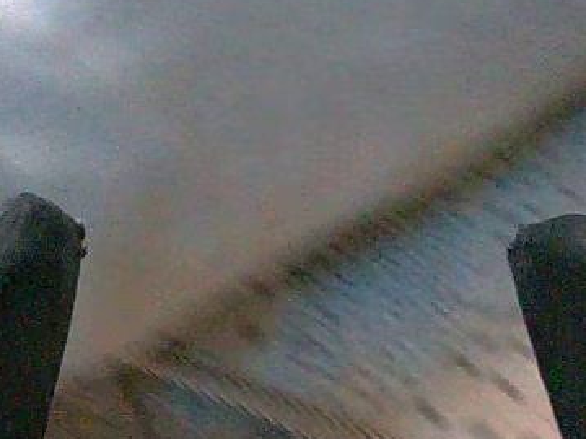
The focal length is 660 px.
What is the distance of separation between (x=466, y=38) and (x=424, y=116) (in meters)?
0.023

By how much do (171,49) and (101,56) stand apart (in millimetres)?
14

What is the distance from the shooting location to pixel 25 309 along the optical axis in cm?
7.4

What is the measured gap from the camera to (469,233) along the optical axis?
256 millimetres

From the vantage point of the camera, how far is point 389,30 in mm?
158

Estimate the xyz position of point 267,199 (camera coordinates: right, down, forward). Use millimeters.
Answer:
(-6, -5, 154)

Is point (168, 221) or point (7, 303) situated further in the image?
point (168, 221)

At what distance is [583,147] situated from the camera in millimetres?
290

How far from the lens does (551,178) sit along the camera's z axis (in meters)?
0.279

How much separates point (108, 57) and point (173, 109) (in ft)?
0.054

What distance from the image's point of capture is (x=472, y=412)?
0.701 ft

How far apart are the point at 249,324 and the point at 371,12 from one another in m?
0.112

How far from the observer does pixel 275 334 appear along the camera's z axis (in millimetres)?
222

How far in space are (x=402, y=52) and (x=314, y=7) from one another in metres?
0.031

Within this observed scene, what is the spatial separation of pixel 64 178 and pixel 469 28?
11.2cm

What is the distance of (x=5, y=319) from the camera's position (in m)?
0.069

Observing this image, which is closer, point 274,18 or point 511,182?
point 274,18

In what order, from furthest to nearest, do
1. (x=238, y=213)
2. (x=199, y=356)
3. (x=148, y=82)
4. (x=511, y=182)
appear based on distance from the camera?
1. (x=511, y=182)
2. (x=199, y=356)
3. (x=238, y=213)
4. (x=148, y=82)

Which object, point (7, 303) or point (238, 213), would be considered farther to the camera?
point (238, 213)

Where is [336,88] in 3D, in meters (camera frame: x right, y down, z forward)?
(0.010, -0.030, 0.154)

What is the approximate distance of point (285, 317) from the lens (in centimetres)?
22.6

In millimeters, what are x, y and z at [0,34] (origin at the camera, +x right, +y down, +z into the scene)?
(-48, -30, 106)

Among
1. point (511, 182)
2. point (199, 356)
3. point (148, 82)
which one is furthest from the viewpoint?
point (511, 182)
